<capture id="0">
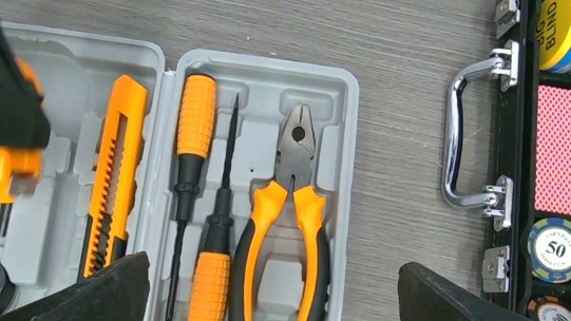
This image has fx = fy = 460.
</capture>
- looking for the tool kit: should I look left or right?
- Left.
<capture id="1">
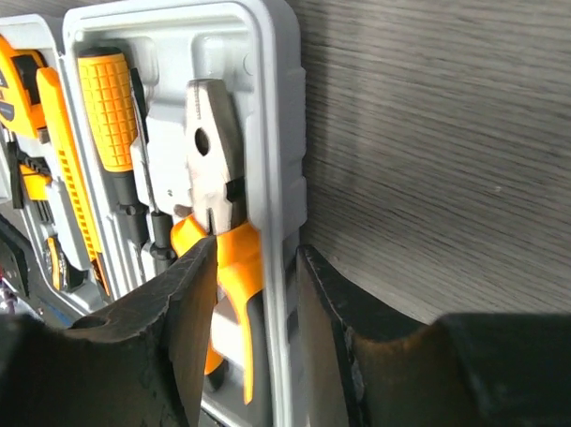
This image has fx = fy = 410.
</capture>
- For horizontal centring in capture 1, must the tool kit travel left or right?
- Right.
